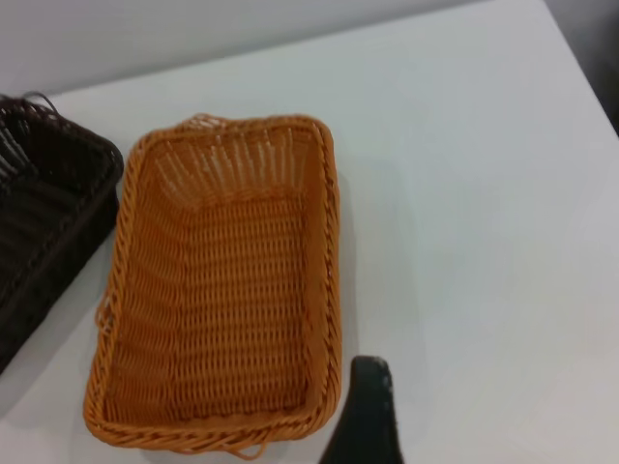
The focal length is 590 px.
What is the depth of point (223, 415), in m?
0.497
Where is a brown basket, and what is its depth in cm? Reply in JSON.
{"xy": [223, 289], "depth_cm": 56.3}
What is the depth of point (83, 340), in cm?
56.7
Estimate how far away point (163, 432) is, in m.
0.417
